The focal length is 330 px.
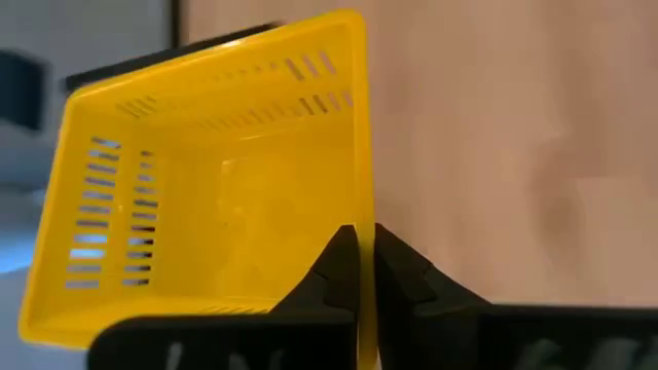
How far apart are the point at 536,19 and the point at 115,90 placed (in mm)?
445

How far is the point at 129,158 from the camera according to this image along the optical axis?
0.655 feet

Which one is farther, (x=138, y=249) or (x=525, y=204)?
(x=525, y=204)

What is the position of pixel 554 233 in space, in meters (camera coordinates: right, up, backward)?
(0.243, -0.053, -0.356)

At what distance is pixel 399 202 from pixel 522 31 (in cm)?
25.2

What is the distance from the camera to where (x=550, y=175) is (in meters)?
0.366

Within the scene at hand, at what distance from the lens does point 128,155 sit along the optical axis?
0.199 meters

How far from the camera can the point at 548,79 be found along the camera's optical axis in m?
0.380

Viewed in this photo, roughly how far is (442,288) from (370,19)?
437 mm

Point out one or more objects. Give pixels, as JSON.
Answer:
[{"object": "thin yellow wall", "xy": [358, 122]}]

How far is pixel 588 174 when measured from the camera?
358 millimetres

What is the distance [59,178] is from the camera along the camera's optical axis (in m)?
0.169

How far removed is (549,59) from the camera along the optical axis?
1.257ft

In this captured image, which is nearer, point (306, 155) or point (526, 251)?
point (306, 155)

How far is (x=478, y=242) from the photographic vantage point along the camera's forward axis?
1.213 feet

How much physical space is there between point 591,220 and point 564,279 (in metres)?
0.069

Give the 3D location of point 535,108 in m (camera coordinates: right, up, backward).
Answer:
(0.235, 0.087, -0.379)
